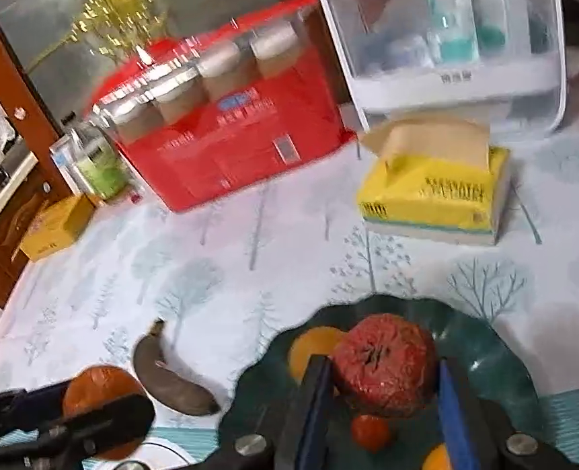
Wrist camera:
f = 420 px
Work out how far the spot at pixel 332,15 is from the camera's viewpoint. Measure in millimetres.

383 mm

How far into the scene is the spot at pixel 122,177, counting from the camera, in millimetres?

718 mm

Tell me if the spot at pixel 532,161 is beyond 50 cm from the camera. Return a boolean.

false

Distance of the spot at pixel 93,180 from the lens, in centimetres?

69.6 cm

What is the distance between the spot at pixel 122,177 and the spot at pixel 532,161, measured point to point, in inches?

26.1 in

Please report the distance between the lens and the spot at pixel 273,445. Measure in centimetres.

8.0 cm

